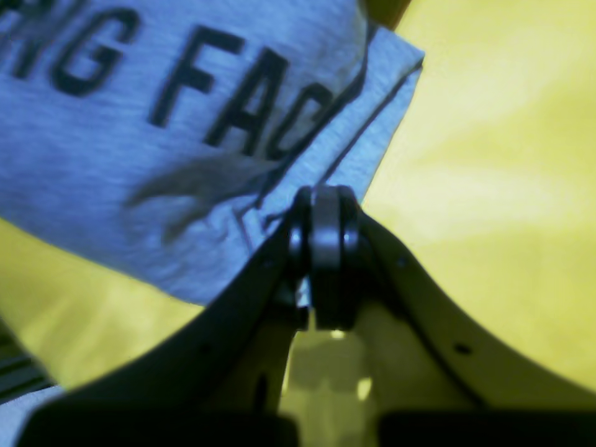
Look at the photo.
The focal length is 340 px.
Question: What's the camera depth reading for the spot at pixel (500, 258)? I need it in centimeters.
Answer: approx. 14.0 centimetres

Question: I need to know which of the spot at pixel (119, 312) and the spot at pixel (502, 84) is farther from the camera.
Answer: the spot at pixel (119, 312)

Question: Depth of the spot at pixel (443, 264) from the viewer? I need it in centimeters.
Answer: approx. 14.4 centimetres

